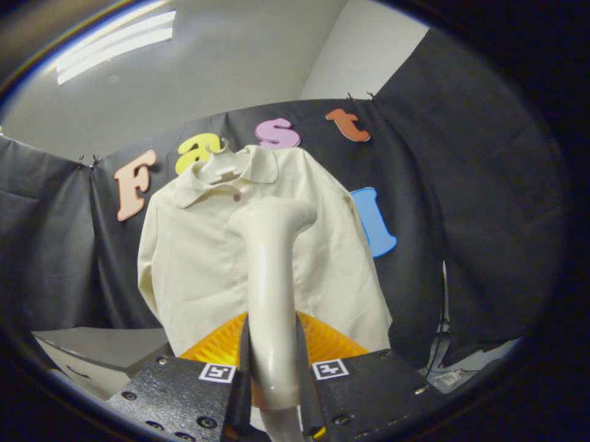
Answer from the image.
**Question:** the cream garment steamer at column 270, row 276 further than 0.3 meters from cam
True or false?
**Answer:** false

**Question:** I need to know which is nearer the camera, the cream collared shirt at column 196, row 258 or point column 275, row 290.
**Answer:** point column 275, row 290

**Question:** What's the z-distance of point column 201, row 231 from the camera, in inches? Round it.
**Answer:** around 14 inches

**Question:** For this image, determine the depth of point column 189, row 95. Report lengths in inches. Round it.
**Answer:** around 62 inches

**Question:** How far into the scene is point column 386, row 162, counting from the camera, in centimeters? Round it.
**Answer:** around 88 centimeters

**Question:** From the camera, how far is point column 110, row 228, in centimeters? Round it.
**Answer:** around 63 centimeters

